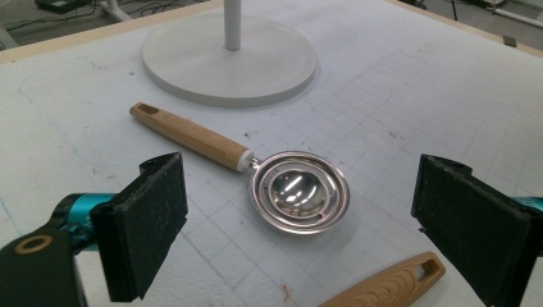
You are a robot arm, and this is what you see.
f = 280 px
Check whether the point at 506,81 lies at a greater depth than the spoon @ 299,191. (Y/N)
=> Y
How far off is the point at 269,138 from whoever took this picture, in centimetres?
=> around 25.5 cm
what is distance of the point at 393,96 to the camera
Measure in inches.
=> around 12.8 in
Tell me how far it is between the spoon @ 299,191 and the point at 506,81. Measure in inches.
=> around 14.9 in
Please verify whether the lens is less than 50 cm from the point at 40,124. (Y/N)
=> Y
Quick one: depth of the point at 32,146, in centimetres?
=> around 22.2 cm
